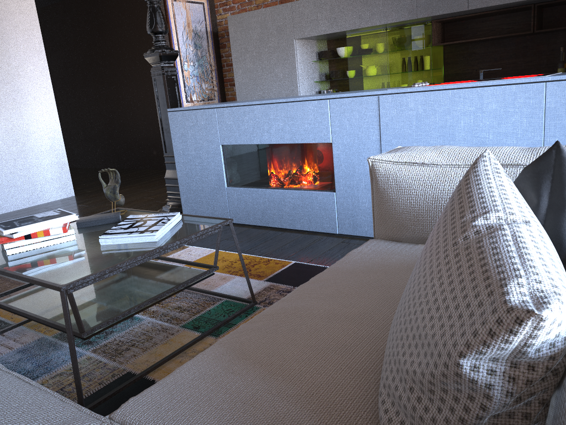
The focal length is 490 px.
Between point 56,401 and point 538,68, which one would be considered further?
point 538,68

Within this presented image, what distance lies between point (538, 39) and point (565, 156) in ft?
15.5

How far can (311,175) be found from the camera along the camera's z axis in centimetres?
302

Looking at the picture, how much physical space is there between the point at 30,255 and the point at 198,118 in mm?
1869

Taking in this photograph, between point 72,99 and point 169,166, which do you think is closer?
point 169,166

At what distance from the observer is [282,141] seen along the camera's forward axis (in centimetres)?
306

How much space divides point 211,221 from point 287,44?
4020 millimetres

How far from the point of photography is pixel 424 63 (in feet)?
16.5

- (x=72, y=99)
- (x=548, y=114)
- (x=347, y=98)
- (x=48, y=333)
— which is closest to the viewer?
(x=48, y=333)

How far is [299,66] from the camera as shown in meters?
5.55

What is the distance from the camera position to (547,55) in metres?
4.69

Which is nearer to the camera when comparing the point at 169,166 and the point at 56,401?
the point at 56,401

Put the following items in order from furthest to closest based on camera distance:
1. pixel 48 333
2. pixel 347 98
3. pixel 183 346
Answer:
pixel 347 98 → pixel 48 333 → pixel 183 346

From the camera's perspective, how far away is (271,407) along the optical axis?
2.69 feet

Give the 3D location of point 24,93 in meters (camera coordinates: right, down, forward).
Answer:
(-2.54, -1.20, 4.82)

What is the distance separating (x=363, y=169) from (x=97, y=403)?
1.85 m

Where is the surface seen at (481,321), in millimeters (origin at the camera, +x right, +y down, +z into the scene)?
(199, 105, 490)

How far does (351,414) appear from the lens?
2.55ft

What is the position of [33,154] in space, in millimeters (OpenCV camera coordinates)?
(-2513, -619, 4936)

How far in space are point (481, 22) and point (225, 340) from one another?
491cm

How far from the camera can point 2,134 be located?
15.4 feet

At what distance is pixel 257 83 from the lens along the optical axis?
5882 mm

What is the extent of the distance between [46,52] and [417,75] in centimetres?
569
